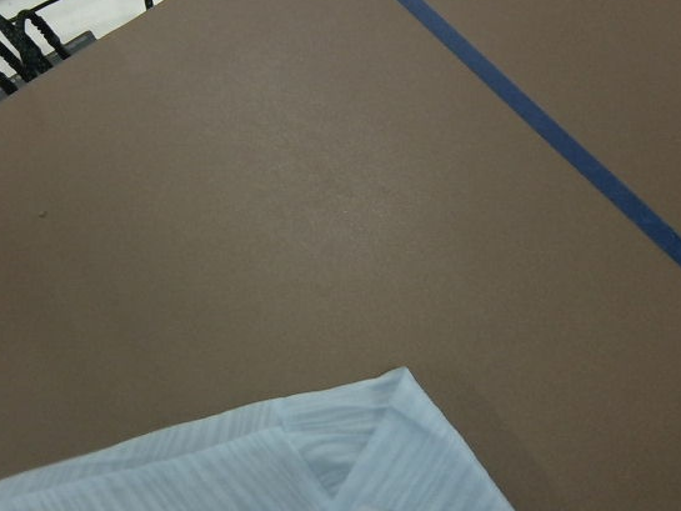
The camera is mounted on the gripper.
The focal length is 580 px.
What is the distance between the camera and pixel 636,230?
Approx. 9.7in
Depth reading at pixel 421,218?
Approx. 10.1in
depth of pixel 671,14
Approx. 11.2in
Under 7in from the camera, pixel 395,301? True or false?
False
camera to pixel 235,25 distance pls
Approx. 12.3in
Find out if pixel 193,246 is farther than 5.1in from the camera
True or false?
True
